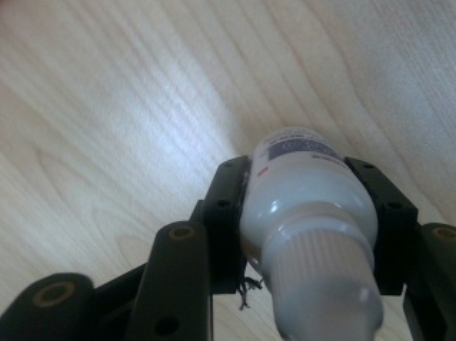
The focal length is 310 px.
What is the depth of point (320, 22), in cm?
10.4
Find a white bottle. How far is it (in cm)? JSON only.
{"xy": [309, 223], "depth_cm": 6.3}
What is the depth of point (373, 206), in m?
0.07
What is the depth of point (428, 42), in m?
0.10
